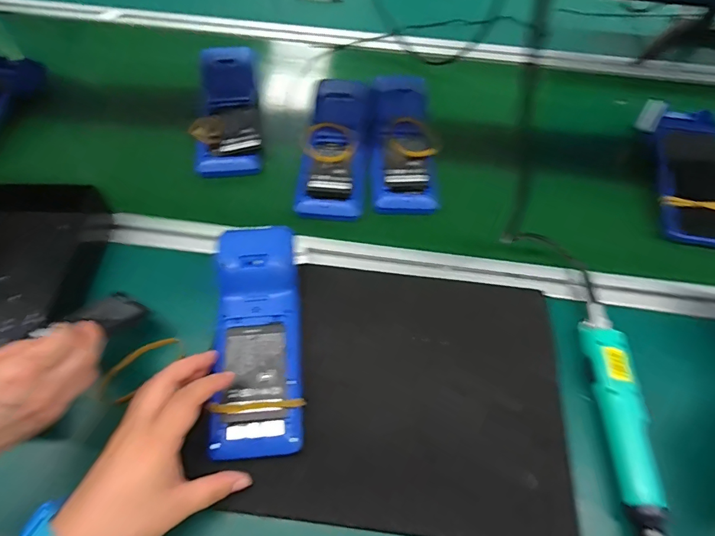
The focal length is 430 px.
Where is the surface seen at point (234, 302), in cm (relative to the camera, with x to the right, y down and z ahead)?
(-12.5, 3.4, 43.3)

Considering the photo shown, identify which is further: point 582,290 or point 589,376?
point 582,290

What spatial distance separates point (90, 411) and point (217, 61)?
480 millimetres

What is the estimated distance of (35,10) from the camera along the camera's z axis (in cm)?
74.6

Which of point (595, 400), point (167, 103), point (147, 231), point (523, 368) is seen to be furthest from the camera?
point (167, 103)

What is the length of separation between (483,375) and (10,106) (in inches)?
28.43

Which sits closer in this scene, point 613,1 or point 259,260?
point 259,260

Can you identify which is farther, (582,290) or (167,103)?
(167,103)

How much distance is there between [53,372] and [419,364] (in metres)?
0.350

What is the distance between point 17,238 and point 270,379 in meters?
0.334

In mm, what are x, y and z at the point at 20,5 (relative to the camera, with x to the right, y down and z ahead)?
(-590, -460, 734)

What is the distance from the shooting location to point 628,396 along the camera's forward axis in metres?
0.410

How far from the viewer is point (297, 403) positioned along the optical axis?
0.396 meters

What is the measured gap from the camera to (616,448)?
400mm

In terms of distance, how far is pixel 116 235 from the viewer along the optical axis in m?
0.499

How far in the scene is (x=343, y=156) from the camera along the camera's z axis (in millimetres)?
563

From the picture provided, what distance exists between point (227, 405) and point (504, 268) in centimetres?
33.4

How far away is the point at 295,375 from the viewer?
1.333 feet

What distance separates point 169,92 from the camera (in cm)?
98.7

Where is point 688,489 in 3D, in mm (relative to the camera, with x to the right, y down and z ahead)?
(336, 225, 452)

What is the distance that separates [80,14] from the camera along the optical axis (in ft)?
2.399

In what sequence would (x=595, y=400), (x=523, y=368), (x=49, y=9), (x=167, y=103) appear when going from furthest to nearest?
(x=167, y=103), (x=49, y=9), (x=523, y=368), (x=595, y=400)

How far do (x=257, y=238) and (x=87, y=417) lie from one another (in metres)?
0.246
